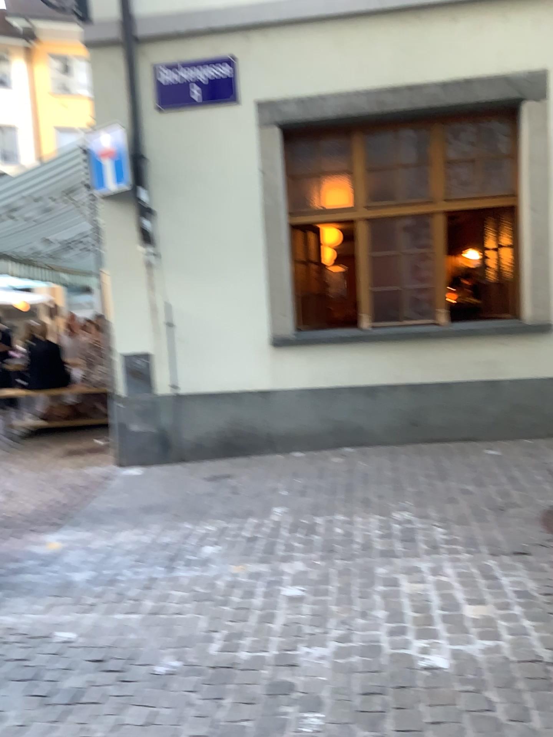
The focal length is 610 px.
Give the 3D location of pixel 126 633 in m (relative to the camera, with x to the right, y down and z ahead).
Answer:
(-0.66, 1.21, 2.71)

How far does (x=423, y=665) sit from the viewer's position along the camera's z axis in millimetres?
2258

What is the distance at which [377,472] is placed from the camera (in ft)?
15.8

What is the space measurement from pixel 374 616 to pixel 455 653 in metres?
0.42

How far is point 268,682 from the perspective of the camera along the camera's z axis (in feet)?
7.37

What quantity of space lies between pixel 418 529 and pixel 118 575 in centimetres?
173

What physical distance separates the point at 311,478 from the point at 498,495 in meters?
1.45

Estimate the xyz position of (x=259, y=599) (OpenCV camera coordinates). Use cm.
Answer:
(-8, 114, 292)

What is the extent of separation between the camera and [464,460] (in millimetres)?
4871

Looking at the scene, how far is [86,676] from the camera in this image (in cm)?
238

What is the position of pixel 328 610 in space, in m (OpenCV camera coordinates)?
(0.24, 1.12, 2.74)

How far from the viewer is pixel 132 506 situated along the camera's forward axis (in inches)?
181

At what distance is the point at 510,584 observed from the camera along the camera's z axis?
2832 mm

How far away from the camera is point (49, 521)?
176 inches

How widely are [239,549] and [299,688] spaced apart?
1405 millimetres

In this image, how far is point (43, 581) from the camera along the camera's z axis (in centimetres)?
342
